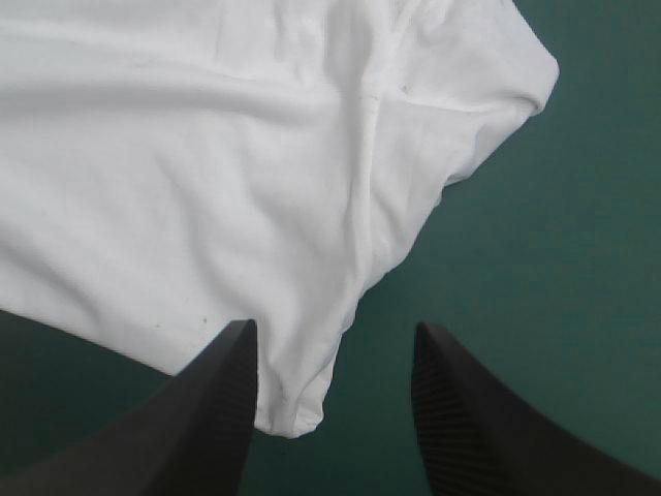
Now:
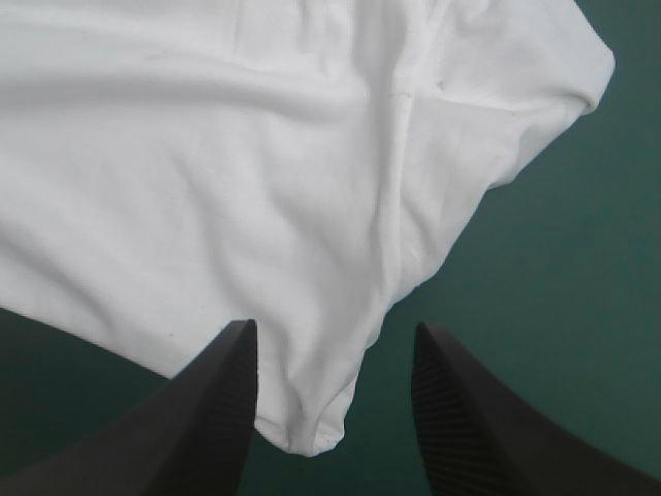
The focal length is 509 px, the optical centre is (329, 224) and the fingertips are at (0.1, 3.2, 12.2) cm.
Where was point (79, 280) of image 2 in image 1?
[67, 277]
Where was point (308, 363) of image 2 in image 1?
[287, 347]
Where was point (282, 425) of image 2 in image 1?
[264, 409]
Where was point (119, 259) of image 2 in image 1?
[107, 257]
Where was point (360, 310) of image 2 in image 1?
[336, 295]
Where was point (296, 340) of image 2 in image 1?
[277, 326]
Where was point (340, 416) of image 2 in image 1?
[319, 400]
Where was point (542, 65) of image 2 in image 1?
[494, 71]
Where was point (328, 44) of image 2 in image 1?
[302, 54]
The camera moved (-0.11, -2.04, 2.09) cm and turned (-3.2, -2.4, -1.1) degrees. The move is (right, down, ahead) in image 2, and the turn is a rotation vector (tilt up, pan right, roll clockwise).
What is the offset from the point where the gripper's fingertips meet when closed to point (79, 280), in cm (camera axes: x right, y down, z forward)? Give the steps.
In image 1: (67, 277)
Lens distortion: small
Corrected for the turn = (67, 277) rotated by (3.2, 2.4, 1.1) degrees = (94, 243)
Disparity in y = 243 - 280 = -37 px
Pixels from centre = 243 - 224 = 19 px
Depth = (focal length × move down - pixels from centre × move ahead) / disparity = (509 × (-2.04) - 19 × 2.09) / (-37) = (-1038.36 - 39.71) / (-37) = -1078.07 / (-37) = 29.1 cm
Right of the camera = (x - centre x) × depth / focal length = (79 - 329) × 29.1 / 509 = -14.3 cm
Down from the camera = (y - centre y) × depth / focal length = (280 - 224) × 29.1 / 509 = 3.2 cm
From the fingertips = (right, down, depth) - fingertips = (-14.3, 3.2, 29.1) - (0.1, 3.2, 12.2) = (-14.4, 0.0, 16.9) cm
Would closing now pinch that exact spot? no
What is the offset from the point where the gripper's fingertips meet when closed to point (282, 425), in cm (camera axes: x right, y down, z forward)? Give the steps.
In image 1: (264, 409)
Lens distortion: small
Corrected for the turn = (264, 409) rotated by (3.2, 2.4, 1.1) degrees = (283, 376)
Disparity in y = 376 - 425 = -49 px
Pixels from centre = 376 - 224 = 152 px
Depth = (focal length × move down - pixels from centre × move ahead) / disparity = (509 × (-2.04) - 152 × 2.09) / (-49) = (-1038.36 - 317.68) / (-49) = -1356.04 / (-49) = 27.7 cm
Right of the camera = (x - centre x) × depth / focal length = (282 - 329) × 27.7 / 509 = -2.6 cm
Down from the camera = (y - centre y) × depth / focal length = (425 - 224) × 27.7 / 509 = 10.9 cm
From the fingertips = (right, down, depth) - fingertips = (-2.6, 10.9, 27.7) - (0.1, 3.2, 12.2) = (-2.7, 7.7, 15.5) cm
Would closing now pinch that exact spot? no
